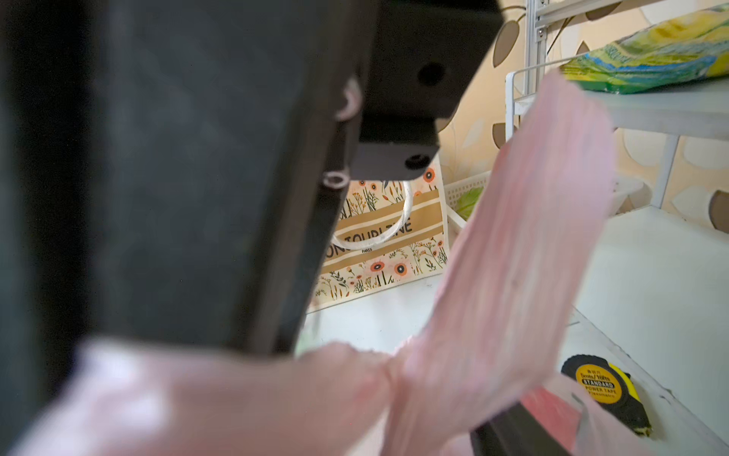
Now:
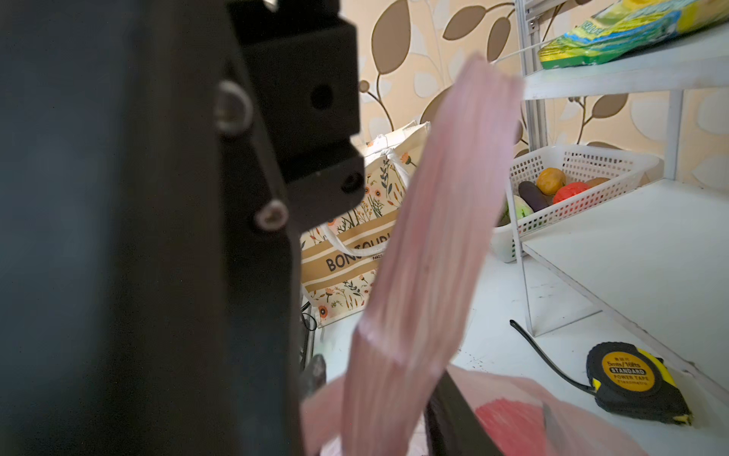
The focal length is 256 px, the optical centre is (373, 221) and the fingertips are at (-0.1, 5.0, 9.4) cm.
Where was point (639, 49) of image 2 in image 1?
[666, 86]
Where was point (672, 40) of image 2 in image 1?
[698, 82]
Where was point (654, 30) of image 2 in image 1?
[687, 71]
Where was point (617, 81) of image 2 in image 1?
[645, 118]
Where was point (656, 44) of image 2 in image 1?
[683, 83]
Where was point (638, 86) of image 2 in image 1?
[667, 127]
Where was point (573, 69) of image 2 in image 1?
[594, 94]
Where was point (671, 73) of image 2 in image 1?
[705, 121]
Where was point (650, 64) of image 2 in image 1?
[680, 106]
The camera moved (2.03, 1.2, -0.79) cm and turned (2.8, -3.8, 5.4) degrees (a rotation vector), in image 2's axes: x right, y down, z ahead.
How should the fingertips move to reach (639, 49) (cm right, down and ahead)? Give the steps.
Match in image 1: (666, 86)
Lens distortion: small
Corrected for the turn = (666, 86) rotated by (-2.8, 3.8, -5.4) degrees = (684, 63)
Parallax in x = 684 - 639 = 45 px
Pixels from centre = 684 - 373 = 311 px
Depth = (focal length × move right - pixels from centre × move ahead) / parallax = (256 × 2.03 - 311 × (-0.79)) / 45 = (519.68 - (-245.69)) / 45 = 765.37 / 45 = 17.0 cm
Right of the camera ≈ 17.7 cm
Down from the camera ≈ -10.8 cm
From the fingertips = (right, down, depth) - fingertips = (17.7, -10.8, 17.0) - (-0.1, 5.0, 9.4) = (17.8, -15.8, 7.6) cm
Between the fingers? no
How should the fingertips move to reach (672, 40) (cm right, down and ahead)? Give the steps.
Match in image 1: (698, 82)
Lens distortion: small
Corrected for the turn = (698, 82) rotated by (-2.8, 3.8, -5.4) degrees = (720, 54)
Parallax in x = 720 - 672 = 48 px
Pixels from centre = 720 - 373 = 347 px
Depth = (focal length × move right - pixels from centre × move ahead) / parallax = (256 × 2.03 - 347 × (-0.79)) / 48 = (519.68 - (-274.13)) / 48 = 793.81 / 48 = 16.5 cm
Right of the camera ≈ 19.3 cm
Down from the camera ≈ -11.0 cm
From the fingertips = (right, down, depth) - fingertips = (19.3, -11.0, 16.5) - (-0.1, 5.0, 9.4) = (19.4, -16.0, 7.1) cm
Between the fingers? no
